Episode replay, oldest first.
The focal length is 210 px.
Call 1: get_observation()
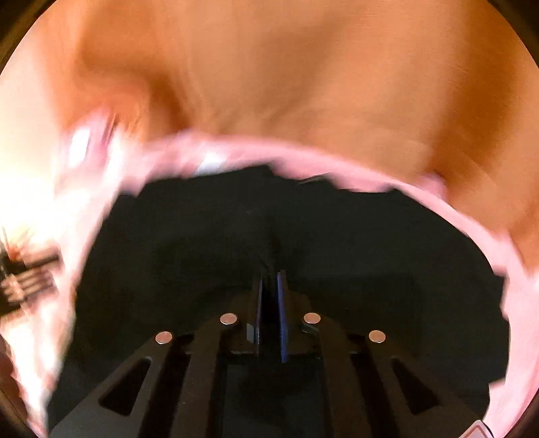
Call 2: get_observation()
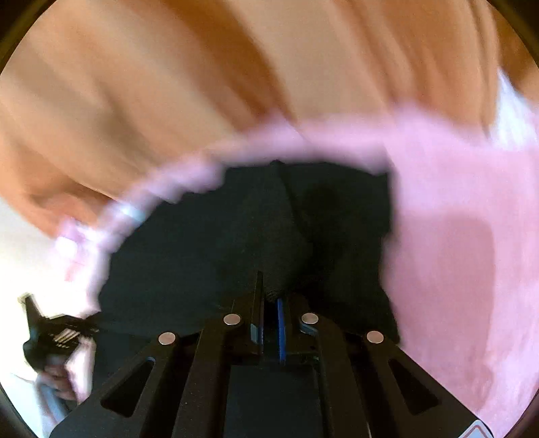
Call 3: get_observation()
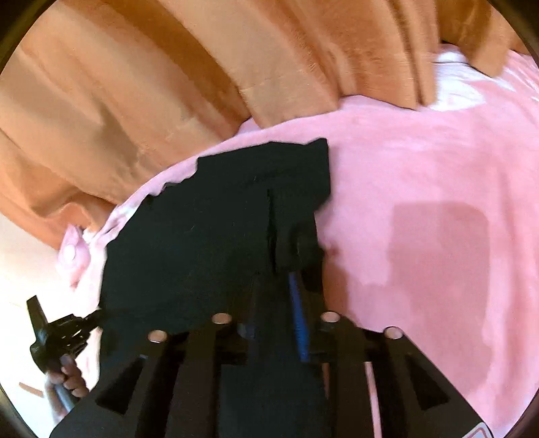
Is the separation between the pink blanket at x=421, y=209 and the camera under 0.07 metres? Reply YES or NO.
NO
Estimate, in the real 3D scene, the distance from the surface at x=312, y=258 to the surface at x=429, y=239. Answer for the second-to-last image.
About 0.09 metres
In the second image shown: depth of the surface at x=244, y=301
About 0.09 metres
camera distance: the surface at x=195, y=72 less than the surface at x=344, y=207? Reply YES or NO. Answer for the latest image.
NO
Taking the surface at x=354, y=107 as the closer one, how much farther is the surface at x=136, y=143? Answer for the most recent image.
About 0.07 metres
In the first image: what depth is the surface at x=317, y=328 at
About 0.07 metres
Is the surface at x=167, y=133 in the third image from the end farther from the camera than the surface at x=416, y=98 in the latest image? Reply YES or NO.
YES
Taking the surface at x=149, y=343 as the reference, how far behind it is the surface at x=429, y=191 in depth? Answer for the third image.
About 0.09 metres
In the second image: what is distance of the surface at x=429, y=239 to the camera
About 0.12 metres
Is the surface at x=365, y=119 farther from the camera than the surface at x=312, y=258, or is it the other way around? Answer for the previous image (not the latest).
The surface at x=365, y=119
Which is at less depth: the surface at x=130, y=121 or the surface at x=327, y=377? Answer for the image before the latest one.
The surface at x=327, y=377
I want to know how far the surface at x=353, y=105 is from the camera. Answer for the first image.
About 0.19 metres
